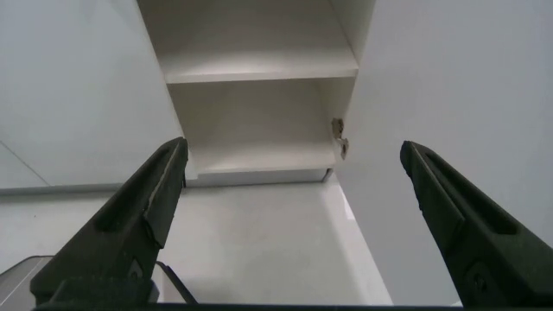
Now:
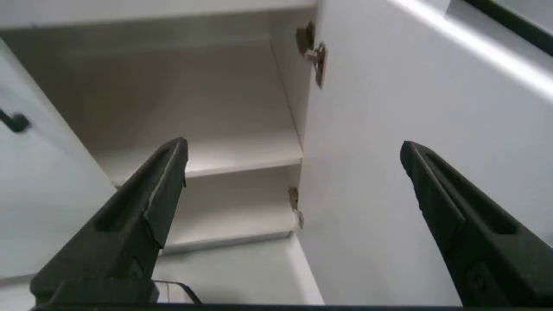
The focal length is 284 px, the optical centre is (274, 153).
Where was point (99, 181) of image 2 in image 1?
[150, 82]
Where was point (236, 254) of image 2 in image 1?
[270, 192]
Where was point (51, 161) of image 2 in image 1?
[109, 49]
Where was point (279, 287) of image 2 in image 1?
[313, 225]
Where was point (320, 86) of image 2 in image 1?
out of view
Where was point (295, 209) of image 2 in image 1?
[339, 138]
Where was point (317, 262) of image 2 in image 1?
[361, 188]
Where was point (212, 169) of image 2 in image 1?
[264, 74]
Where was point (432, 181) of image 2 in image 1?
on the gripper
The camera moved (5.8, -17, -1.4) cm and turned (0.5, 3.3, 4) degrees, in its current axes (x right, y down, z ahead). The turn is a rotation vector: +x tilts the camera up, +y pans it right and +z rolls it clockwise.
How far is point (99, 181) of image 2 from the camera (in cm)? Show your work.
In image 1: (150, 82)
Lens distortion: small
Corrected for the turn = (150, 82) rotated by (-0.5, -3.3, -4) degrees = (126, 92)
Disparity in y = 92 − 181 = -89 px
Pixels from centre = 92 − 153 = -61 px
Depth = (focal length × move down − pixels from centre × move ahead) / disparity = (284 × (-17) − (-61) × (-1.4)) / (-89) = (-4828 − 85.4) / (-89) = -4913.4 / (-89) = 55.2 cm
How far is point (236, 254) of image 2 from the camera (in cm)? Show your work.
In image 1: (270, 192)
Lens distortion: small
Corrected for the turn = (270, 192) rotated by (-0.5, -3.3, -4) degrees = (256, 195)
Disparity in y = 195 − 254 = -59 px
Pixels from centre = 195 − 153 = 42 px
Depth = (focal length × move down − pixels from centre × move ahead) / disparity = (284 × (-17) − 42 × (-1.4)) / (-59) = (-4828 − (-58.8)) / (-59) = -4769.2 / (-59) = 80.8 cm
